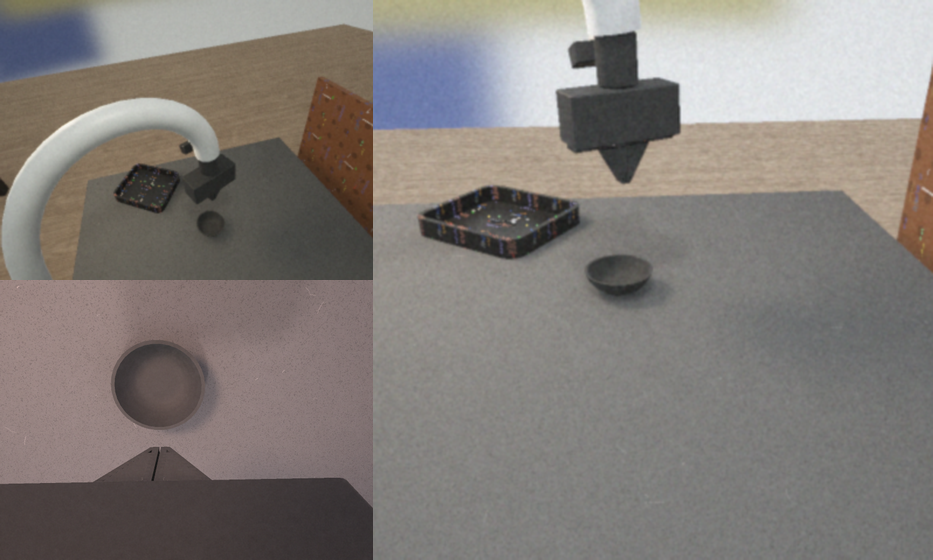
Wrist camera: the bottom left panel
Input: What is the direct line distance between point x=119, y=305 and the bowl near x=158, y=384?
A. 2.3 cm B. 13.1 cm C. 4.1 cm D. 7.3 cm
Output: D.
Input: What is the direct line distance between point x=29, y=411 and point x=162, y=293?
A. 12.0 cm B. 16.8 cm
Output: B.
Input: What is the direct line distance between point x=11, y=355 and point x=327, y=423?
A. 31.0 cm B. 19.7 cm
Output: A.
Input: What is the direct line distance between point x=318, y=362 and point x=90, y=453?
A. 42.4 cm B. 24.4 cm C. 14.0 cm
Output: B.
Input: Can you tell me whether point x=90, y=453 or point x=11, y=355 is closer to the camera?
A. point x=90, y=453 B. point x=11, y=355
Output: B.
